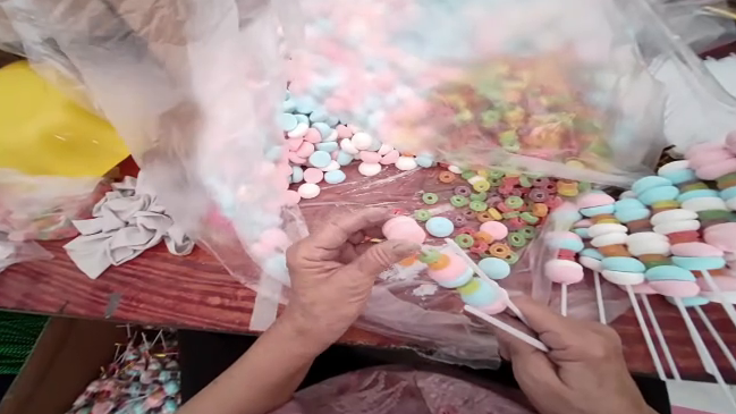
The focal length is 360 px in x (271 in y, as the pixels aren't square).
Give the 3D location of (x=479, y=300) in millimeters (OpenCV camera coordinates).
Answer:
(76, 85, 272)

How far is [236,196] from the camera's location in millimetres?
352

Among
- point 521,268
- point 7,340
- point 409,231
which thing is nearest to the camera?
point 409,231

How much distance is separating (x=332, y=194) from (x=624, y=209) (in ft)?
0.91

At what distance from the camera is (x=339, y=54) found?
423 mm

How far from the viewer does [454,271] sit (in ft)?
0.89

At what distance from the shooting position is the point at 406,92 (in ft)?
1.36

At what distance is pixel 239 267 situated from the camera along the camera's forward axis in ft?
1.17

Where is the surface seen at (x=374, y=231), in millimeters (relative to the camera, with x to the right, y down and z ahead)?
(3, 25, 293)

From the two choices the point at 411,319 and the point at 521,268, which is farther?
the point at 521,268

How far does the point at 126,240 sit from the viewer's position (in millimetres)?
394

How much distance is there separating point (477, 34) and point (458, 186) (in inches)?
9.80

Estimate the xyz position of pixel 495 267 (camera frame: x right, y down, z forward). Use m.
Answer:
(0.115, 0.071, 0.354)

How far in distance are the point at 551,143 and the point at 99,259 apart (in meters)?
0.52

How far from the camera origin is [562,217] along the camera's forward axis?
365 mm

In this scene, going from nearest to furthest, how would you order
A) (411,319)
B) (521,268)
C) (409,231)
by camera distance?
(409,231) → (411,319) → (521,268)

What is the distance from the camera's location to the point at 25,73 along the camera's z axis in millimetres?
342

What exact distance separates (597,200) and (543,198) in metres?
0.04

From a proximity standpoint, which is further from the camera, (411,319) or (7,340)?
(7,340)

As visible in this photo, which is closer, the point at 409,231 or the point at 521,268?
the point at 409,231

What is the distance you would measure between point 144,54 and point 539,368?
40.9 cm

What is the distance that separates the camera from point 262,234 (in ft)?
1.23

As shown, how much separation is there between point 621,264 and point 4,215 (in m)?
0.63
